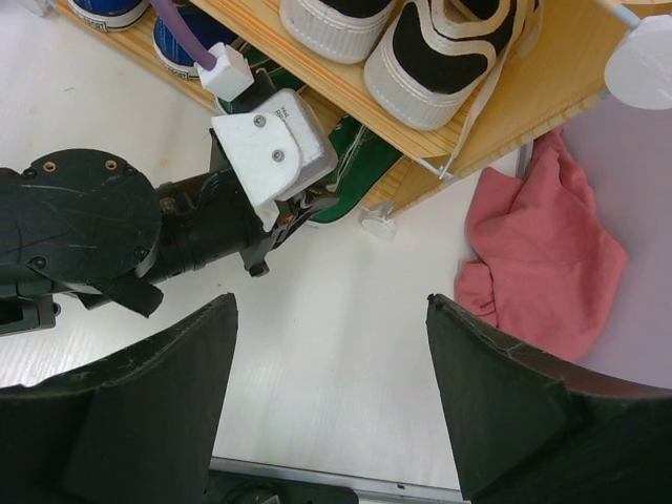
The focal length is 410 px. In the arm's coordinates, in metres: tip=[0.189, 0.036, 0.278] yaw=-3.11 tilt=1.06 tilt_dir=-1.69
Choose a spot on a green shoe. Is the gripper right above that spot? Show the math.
Green shoe: at (368, 156)
Going straight down, the gripper lands at: (264, 310)
Offset right in the image ≈ 0.091 m
Offset up in the image ≈ 0.147 m
Image right, in the arm's axes = (cos(yaw), sin(yaw)) = (cos(-3.11), sin(-3.11)) = (-1.000, -0.032)
Image up, in the arm's axes = (-sin(yaw), cos(yaw)) = (0.032, -1.000)
Move = offset right · image right + offset up · image up = 0.091 · (-1.000, -0.032) + 0.147 · (0.032, -1.000) = (-0.086, -0.150) m
Goal = tip + move = (0.189, 0.036) + (-0.086, -0.150) = (0.103, -0.114) m
Length of the move = √((-0.086)² + (-0.150)²) = 0.173 m
Lined up (within 0.02 m)? 0.173 ≥ 0.02, so no
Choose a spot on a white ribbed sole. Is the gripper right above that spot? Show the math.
White ribbed sole: at (343, 39)
Going straight down, the gripper lands at: (264, 310)
Offset right in the image ≈ 0.034 m
Offset up in the image ≈ 0.180 m
Image right, in the arm's axes = (cos(yaw), sin(yaw)) = (cos(-3.11), sin(-3.11)) = (-1.000, -0.032)
Image up, in the arm's axes = (-sin(yaw), cos(yaw)) = (0.032, -1.000)
Move = offset right · image right + offset up · image up = 0.034 · (-1.000, -0.032) + 0.180 · (0.032, -1.000) = (-0.028, -0.181) m
Goal = tip + move = (0.189, 0.036) + (-0.028, -0.181) = (0.161, -0.145) m
Length of the move = √((-0.028)² + (-0.181)²) = 0.183 m
Lined up (within 0.02 m)? 0.183 ≥ 0.02, so no
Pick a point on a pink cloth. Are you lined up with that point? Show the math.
Pink cloth: at (542, 282)
Going straight down, the gripper lands at: (264, 310)
Offset right in the image ≈ 0.295 m
Offset up in the image ≈ 0.029 m
Image right, in the arm's axes = (cos(yaw), sin(yaw)) = (cos(-3.11), sin(-3.11)) = (-1.000, -0.032)
Image up, in the arm's axes = (-sin(yaw), cos(yaw)) = (0.032, -1.000)
Move = offset right · image right + offset up · image up = 0.295 · (-1.000, -0.032) + 0.029 · (0.032, -1.000) = (-0.294, -0.038) m
Goal = tip + move = (0.189, 0.036) + (-0.294, -0.038) = (-0.105, -0.002) m
Length of the move = √((-0.294)² + (-0.038)²) = 0.296 m
Lined up (within 0.02 m)? 0.296 ≥ 0.02, so no
